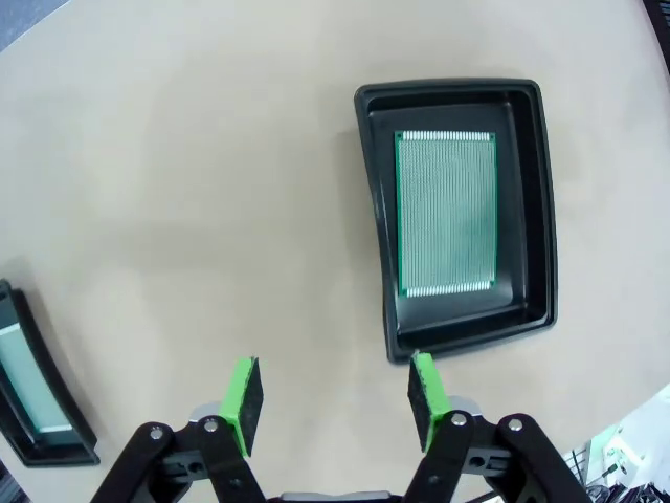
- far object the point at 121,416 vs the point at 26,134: the point at 121,416
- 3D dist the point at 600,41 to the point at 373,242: 29.4cm
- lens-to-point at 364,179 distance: 26.3cm
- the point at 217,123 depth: 24.9cm
